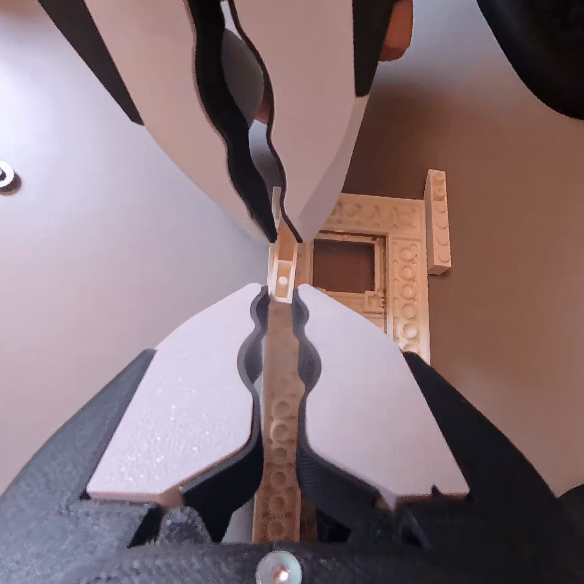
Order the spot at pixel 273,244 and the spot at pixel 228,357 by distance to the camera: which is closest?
The spot at pixel 228,357.
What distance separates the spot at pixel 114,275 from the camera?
150 millimetres.
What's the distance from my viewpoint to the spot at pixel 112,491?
61 millimetres.
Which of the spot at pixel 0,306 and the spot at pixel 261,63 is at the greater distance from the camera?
The spot at pixel 0,306.
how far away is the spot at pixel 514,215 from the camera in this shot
194 millimetres.
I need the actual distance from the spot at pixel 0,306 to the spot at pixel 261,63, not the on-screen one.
126 millimetres.
